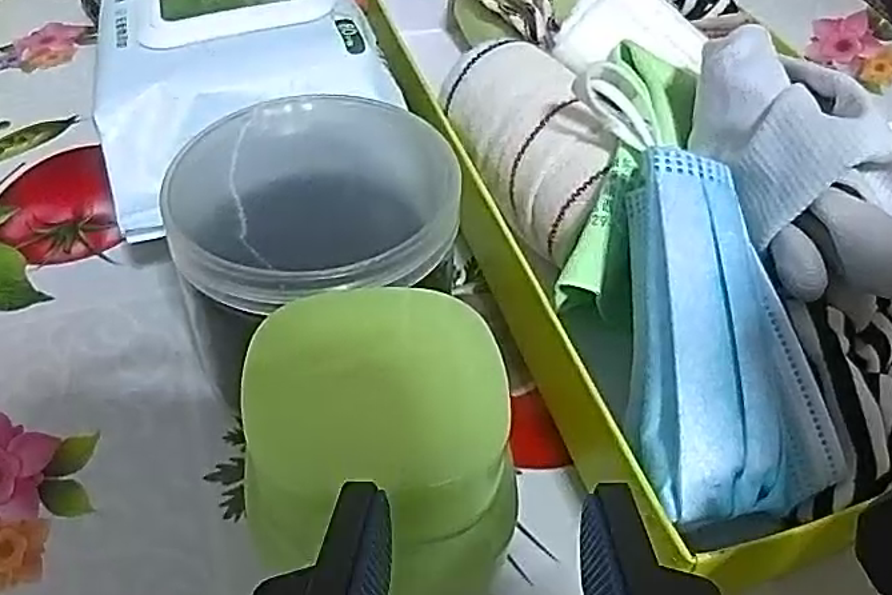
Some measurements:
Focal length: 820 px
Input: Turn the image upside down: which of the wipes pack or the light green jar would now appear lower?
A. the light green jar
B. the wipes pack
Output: B
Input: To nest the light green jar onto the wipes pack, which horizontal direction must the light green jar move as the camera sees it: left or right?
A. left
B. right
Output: A
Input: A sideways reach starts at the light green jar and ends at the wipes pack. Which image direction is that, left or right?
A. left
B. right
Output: A
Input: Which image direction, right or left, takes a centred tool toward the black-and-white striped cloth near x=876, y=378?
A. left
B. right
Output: B
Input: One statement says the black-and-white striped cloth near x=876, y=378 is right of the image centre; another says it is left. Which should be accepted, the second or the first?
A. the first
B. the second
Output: A
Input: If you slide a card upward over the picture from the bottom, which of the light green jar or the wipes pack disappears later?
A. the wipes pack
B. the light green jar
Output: A
